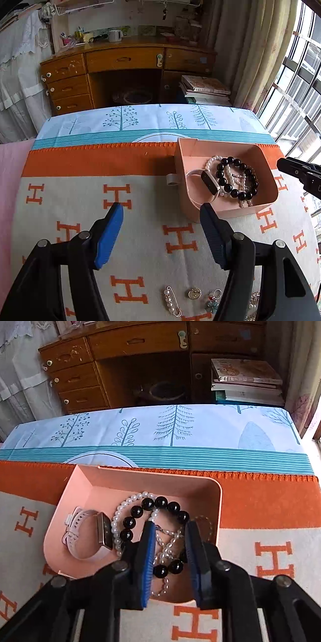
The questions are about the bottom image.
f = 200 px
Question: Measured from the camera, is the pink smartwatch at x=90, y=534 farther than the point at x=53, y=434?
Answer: No.

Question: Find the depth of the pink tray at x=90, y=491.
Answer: About 27.3 cm.

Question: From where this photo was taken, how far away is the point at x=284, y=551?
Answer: About 18.8 cm.

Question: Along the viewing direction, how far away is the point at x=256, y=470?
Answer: About 25.6 cm.

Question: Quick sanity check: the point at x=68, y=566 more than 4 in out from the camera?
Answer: Yes.

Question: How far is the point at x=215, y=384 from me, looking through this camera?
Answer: About 64.2 cm.

